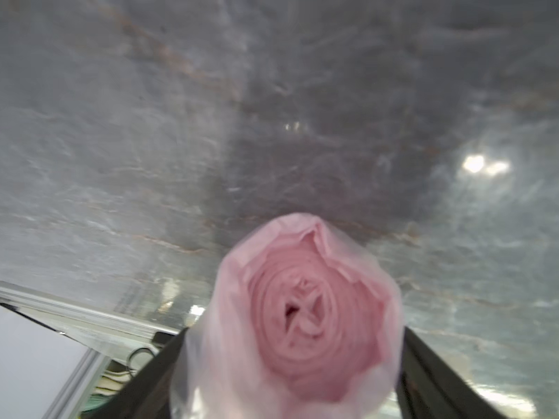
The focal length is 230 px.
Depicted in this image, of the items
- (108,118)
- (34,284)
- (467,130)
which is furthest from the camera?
(34,284)

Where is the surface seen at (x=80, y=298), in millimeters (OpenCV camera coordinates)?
(-179, 75, 221)

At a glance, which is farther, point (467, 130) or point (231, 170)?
point (231, 170)

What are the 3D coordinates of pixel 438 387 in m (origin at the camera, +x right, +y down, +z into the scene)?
(0.044, 0.046, 0.063)

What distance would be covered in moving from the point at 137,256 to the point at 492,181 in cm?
14.8

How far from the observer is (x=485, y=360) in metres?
0.125

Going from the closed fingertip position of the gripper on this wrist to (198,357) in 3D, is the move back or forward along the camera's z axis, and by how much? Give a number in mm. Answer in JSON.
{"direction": "back", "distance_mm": 21}

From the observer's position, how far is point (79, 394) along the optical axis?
1.352 feet

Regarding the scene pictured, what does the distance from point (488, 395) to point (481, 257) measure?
0.177 m

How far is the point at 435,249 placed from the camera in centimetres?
7.3

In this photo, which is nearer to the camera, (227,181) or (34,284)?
(227,181)

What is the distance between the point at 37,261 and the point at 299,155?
8.47 inches

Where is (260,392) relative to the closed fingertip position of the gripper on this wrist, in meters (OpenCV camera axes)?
(-0.009, -0.007, -0.037)

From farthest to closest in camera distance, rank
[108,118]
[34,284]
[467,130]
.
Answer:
[34,284], [108,118], [467,130]

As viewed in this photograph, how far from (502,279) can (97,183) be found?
145 millimetres

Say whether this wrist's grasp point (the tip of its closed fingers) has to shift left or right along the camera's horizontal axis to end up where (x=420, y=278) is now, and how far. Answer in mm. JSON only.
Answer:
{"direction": "right", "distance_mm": 48}

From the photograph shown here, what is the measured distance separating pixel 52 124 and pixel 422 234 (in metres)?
0.116

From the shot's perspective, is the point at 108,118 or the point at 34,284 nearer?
the point at 108,118

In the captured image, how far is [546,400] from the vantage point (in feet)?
0.489

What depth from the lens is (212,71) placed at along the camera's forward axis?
0.166ft

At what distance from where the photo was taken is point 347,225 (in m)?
0.074

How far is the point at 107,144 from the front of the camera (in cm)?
7.4

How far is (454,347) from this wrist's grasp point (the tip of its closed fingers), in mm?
95

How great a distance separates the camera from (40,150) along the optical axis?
0.083 metres

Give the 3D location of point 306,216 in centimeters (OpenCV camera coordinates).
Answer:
(0.8, 0.2, 7.1)

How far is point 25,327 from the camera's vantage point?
33.0cm

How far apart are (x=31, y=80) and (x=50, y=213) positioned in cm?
7.6
